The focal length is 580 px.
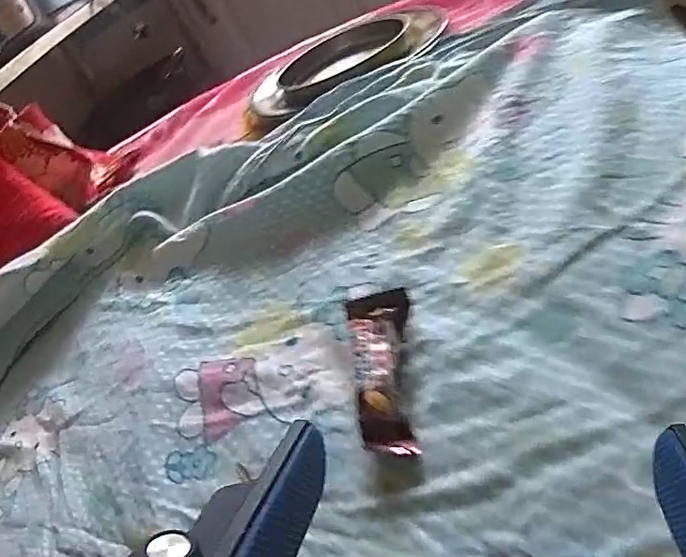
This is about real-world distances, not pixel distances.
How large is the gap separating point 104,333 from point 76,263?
4.18 inches

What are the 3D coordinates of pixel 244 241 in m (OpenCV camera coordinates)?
(-0.064, -0.023, 0.367)

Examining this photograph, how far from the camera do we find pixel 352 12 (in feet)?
4.66

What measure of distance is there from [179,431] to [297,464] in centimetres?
19.5

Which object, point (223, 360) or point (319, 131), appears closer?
point (223, 360)

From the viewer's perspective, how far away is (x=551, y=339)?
0.704 ft

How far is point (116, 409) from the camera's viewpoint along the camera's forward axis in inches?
12.44

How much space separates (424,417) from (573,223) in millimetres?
111

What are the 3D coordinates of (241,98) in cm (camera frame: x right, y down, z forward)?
(-12.2, -20.2, 63.1)

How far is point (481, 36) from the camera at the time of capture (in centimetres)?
41.8

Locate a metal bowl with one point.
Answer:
(354, 47)

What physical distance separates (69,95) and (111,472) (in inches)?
59.95

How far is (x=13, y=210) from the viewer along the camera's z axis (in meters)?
0.50

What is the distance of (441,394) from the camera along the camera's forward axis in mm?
223

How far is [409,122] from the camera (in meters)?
0.35

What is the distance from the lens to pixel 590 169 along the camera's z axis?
0.849 ft

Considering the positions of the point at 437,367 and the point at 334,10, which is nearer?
the point at 437,367

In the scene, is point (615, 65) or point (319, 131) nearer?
point (615, 65)
